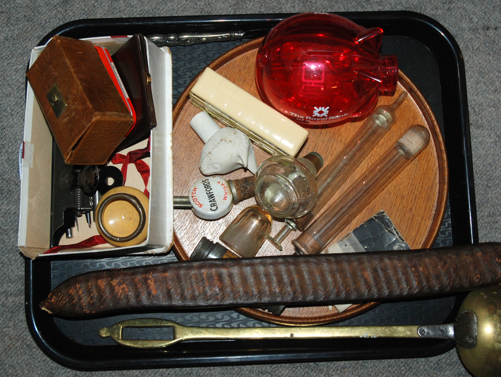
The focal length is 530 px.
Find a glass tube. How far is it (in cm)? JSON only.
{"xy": [345, 163], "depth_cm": 54.1}
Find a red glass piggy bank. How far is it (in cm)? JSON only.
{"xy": [323, 69], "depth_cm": 48.2}
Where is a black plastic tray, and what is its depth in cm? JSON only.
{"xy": [456, 228], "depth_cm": 57.2}
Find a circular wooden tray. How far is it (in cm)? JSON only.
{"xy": [397, 198], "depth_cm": 54.0}
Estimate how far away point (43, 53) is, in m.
0.487
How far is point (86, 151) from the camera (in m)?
0.485
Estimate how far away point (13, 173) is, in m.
0.664
